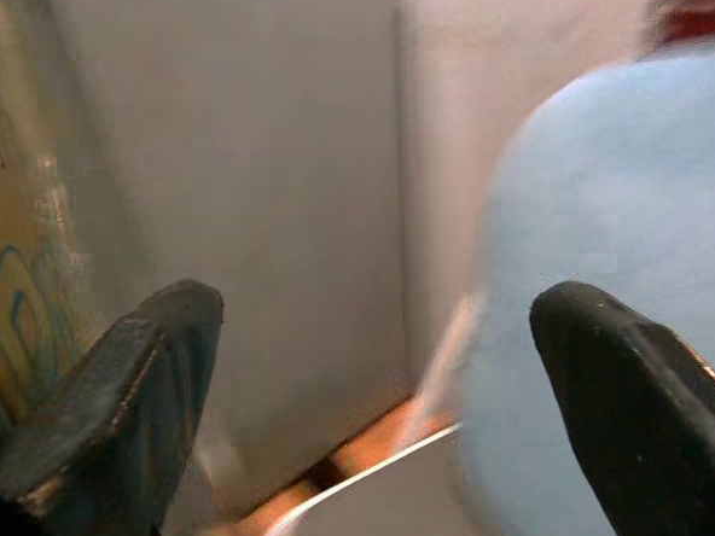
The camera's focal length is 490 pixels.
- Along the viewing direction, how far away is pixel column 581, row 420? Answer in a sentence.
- Its depth is about 8.6 cm.
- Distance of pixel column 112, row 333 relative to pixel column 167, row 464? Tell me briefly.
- Around 2.1 cm, point to point.
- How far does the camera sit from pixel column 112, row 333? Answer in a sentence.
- It's roughly 7.1 cm from the lens.
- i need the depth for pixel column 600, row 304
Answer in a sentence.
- That's 8.5 cm.
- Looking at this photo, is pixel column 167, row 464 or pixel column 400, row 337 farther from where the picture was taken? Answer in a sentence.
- It's pixel column 400, row 337.
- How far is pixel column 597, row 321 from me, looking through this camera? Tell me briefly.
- Close to 8.1 cm.
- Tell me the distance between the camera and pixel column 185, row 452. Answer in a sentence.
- That's 7.9 cm.
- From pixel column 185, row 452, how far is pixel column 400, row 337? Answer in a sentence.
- I get 76.4 cm.
